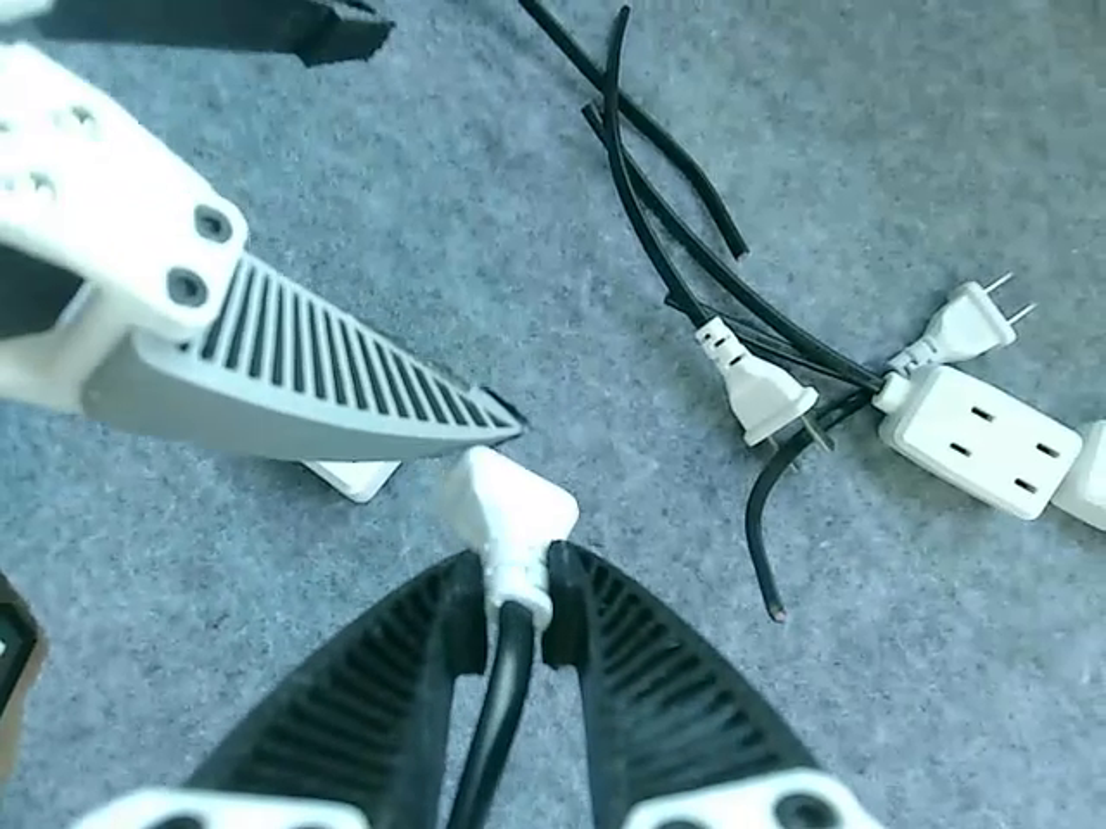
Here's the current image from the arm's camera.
Question: Should someone behind the camera, looking the same way, grab the white plug at (766, 396) with their left or right hand to avoid reaching across their body?
Answer: right

Question: Pushed sideways the long way to the frame's border, which border does the white plug at (766, 396) hit, left or right?
Answer: left

Question: Scanning sideways across the image, starting from which edge, left or right, would the corded outlet at (999, 449) turn up later?
Answer: left

